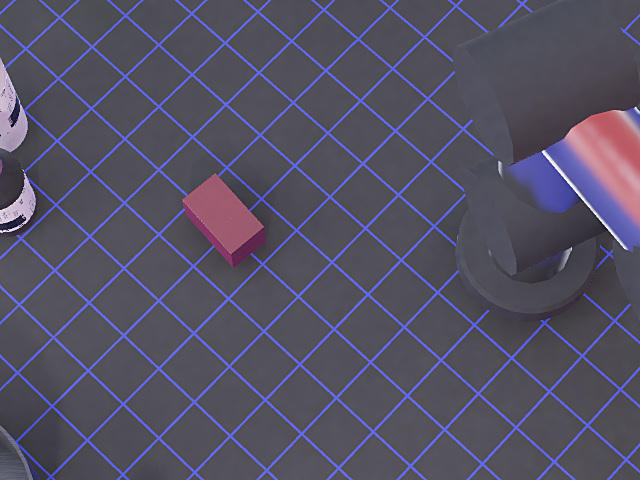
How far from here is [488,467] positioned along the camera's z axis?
5.161 ft

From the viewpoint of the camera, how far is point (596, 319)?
1614mm

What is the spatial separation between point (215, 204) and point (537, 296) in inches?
11.91

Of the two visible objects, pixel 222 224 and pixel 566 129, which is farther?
pixel 222 224

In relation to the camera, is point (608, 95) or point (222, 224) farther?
point (222, 224)

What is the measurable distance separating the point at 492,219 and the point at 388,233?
8.04 inches

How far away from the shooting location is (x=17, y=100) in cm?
162.4

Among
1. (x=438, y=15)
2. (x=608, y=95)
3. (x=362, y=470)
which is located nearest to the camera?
(x=608, y=95)

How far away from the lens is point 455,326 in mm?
1613

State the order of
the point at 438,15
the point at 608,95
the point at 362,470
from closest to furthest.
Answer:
the point at 608,95 < the point at 362,470 < the point at 438,15

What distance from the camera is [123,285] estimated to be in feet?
5.341

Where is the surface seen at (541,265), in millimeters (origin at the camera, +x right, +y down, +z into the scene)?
(193, 22, 1538)

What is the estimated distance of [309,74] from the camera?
1692 mm

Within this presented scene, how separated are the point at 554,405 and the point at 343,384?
191 millimetres

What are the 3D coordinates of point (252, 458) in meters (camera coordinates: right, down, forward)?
(-0.060, 0.195, 1.577)

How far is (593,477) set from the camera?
1.569 meters

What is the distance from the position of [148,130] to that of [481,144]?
0.316 meters

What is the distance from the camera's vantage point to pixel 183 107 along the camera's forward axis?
66.23 inches

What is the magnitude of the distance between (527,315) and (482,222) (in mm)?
138

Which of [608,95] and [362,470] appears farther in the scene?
[362,470]

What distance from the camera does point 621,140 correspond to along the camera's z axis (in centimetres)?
131.8

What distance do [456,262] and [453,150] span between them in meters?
0.112

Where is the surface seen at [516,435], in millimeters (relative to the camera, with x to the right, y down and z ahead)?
(176, 175, 1582)
